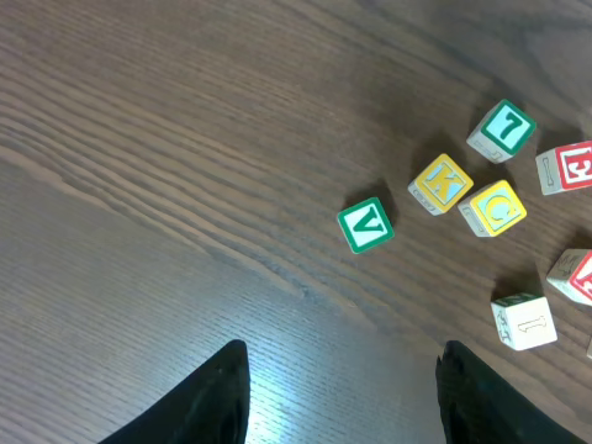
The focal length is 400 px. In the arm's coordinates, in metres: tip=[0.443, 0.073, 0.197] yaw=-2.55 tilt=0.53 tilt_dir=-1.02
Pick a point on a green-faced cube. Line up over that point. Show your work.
Green-faced cube: pixel (364, 221)
Spot straight below the gripper: (332, 289)
Error right in the image ≈ 0.022 m
Error up in the image ≈ 0.048 m
Image right, in the arm's axes = (cos(yaw), sin(yaw)) = (cos(-2.55), sin(-2.55)) = (-0.830, -0.558)
Image up, in the arm's axes = (-sin(yaw), cos(yaw)) = (0.558, -0.830)
Move = error right × image right + error up × image up = 0.022 × (-0.830, -0.558) + 0.048 × (0.558, -0.830) = (0.009, -0.052) m
Goal = tip + move = (0.443, 0.073) + (0.009, -0.052) = (0.452, 0.021) m
Distance to move = √(0.009² + (-0.052)²) = 0.053 m
Lined up already (within 0.02 m)? 0.053 ≥ 0.02, so no
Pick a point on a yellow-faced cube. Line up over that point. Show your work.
Yellow-faced cube: pixel (440, 185)
Spot straight below the gripper: (332, 289)
Error right in the image ≈ 0.072 m
Error up in the image ≈ 0.073 m
Image right, in the arm's axes = (cos(yaw), sin(yaw)) = (cos(-2.55), sin(-2.55)) = (-0.830, -0.558)
Image up, in the arm's axes = (-sin(yaw), cos(yaw)) = (0.558, -0.830)
Move = error right × image right + error up × image up = 0.072 × (-0.830, -0.558) + 0.073 × (0.558, -0.830) = (-0.019, -0.101) m
Goal = tip + move = (0.443, 0.073) + (-0.019, -0.101) = (0.424, -0.028) m
Distance to move = √((-0.019)² + (-0.101)²) = 0.103 m
Lined up already (within 0.02 m)? 0.103 ≥ 0.02, so no
